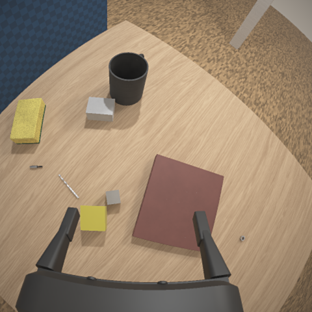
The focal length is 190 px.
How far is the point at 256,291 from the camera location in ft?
1.279

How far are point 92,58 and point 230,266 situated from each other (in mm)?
696

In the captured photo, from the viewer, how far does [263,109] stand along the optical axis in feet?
4.634

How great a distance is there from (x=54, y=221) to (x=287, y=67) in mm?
2633

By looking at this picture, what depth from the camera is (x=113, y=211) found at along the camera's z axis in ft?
1.267

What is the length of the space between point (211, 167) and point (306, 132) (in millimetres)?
1800

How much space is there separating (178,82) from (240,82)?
1222mm

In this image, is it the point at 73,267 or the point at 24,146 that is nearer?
the point at 73,267

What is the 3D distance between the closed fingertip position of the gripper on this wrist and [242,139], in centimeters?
46.5

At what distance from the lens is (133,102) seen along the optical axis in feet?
1.481

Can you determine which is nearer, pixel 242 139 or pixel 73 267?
pixel 73 267

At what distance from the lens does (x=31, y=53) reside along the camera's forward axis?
1.468 ft

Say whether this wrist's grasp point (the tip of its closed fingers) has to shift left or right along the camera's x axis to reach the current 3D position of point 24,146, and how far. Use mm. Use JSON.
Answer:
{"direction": "left", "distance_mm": 308}

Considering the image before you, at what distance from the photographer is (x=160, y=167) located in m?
0.408

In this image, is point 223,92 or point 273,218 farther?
point 223,92

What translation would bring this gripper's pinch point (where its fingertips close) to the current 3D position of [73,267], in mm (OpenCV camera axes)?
(-166, 204, 202)

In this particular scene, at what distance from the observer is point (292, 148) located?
1379 millimetres

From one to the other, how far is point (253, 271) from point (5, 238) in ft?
2.141

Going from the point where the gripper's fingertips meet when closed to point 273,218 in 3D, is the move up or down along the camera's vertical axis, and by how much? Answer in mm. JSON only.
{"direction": "down", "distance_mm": 139}

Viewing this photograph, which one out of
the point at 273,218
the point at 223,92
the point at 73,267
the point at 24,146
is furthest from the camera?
the point at 223,92

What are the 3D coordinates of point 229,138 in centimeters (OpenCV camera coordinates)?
(20.6, -5.0, 49.2)

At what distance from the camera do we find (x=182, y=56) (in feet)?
1.785

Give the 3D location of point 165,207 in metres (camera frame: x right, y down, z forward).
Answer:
(0.020, 0.110, 0.387)

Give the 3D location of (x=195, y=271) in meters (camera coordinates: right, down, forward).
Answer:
(0.097, 0.277, 0.381)

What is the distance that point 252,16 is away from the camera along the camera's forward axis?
1177 millimetres

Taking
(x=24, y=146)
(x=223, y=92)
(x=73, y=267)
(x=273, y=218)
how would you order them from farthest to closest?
(x=223, y=92) > (x=273, y=218) > (x=24, y=146) > (x=73, y=267)

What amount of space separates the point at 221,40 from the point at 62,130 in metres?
1.836
